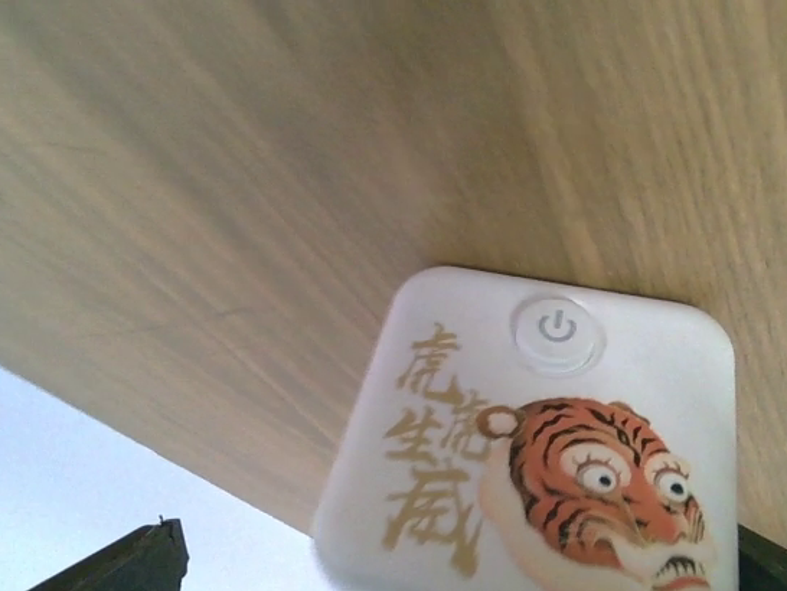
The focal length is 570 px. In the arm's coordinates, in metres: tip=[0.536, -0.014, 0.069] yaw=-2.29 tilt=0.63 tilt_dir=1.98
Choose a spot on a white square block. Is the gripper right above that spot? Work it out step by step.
White square block: at (535, 489)
Going straight down, the gripper lands at: (499, 334)
Error right in the picture ≈ 0.012 m
Error up in the picture ≈ 0.024 m, after correcting for the viewing angle (in raw pixels, the point is below the landing spot)
Picture right, in the arm's axes = (cos(yaw), sin(yaw)) = (cos(-2.29), sin(-2.29)) = (-0.659, -0.752)
Picture up, in the arm's axes = (-sin(yaw), cos(yaw)) = (0.752, -0.659)
Move = error right × picture right + error up × picture up = 0.012 × (-0.659, -0.752) + 0.024 × (0.752, -0.659) = (0.010, -0.025) m
Target = tip + move = (0.536, -0.014) + (0.010, -0.025) = (0.546, -0.039) m
Length of the move = √(0.010² + (-0.025)²) = 0.027 m
Lined up (within 0.02 m)? 0.027 ≥ 0.02, so no
